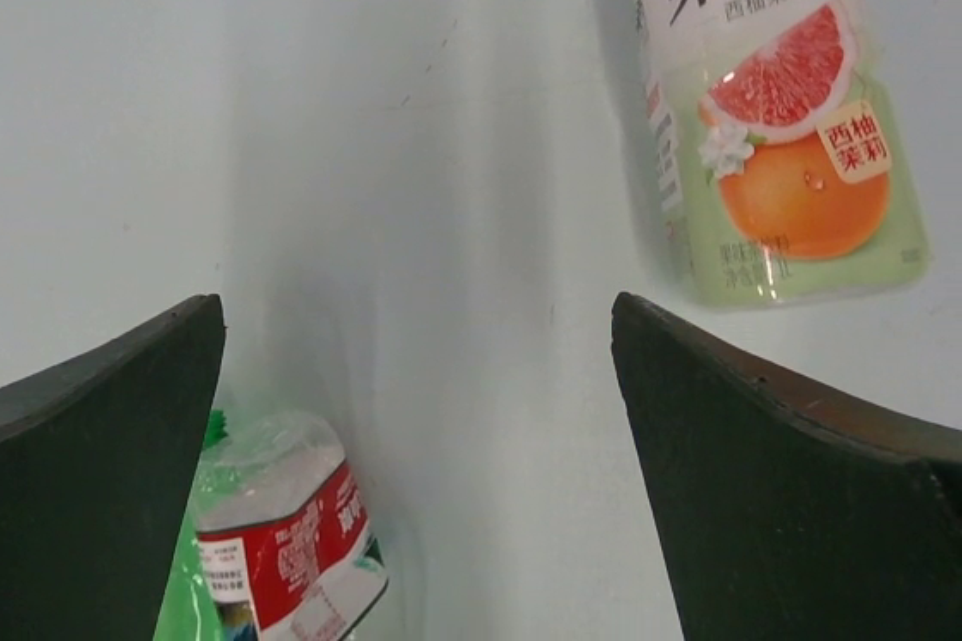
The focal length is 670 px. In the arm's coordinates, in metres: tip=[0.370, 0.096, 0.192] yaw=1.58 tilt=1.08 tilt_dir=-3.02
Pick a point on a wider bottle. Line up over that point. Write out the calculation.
Wider bottle: pixel (765, 74)
Spot straight below the gripper: (491, 331)
Offset right in the picture: about 0.105 m
Offset up in the picture: about 0.084 m
Picture right, in the arm's axes = (cos(yaw), sin(yaw)) = (cos(1.58), sin(1.58)) = (-0.009, 1.000)
Picture up, in the arm's axes = (-sin(yaw), cos(yaw)) = (-1.000, -0.009)
Move = offset right * picture right + offset up * picture up = 0.105 * (-0.009, 1.000) + 0.084 * (-1.000, -0.009) = (-0.085, 0.104) m
Target = tip + move = (0.370, 0.096) + (-0.085, 0.104) = (0.285, 0.200) m
Distance to move = sqrt((-0.085)^2 + 0.104^2) = 0.134 m
Lined up to begin with (within 0.02 m)? 0.134 >= 0.02, so no
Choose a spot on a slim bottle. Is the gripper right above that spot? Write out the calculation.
Slim bottle: pixel (291, 547)
Spot straight below the gripper: (491, 331)
Offset right in the picture: about -0.072 m
Offset up in the picture: about -0.083 m
Picture right, in the arm's axes = (cos(yaw), sin(yaw)) = (cos(1.58), sin(1.58)) = (-0.009, 1.000)
Picture up, in the arm's axes = (-sin(yaw), cos(yaw)) = (-1.000, -0.009)
Move = offset right * picture right + offset up * picture up = -0.072 * (-0.009, 1.000) + (-0.083) * (-1.000, -0.009) = (0.084, -0.071) m
Target = tip + move = (0.370, 0.096) + (0.084, -0.071) = (0.454, 0.025) m
Distance to move = sqrt(0.084^2 + (-0.071)^2) = 0.110 m
Lined up (within 0.02 m)? 0.110 >= 0.02, so no
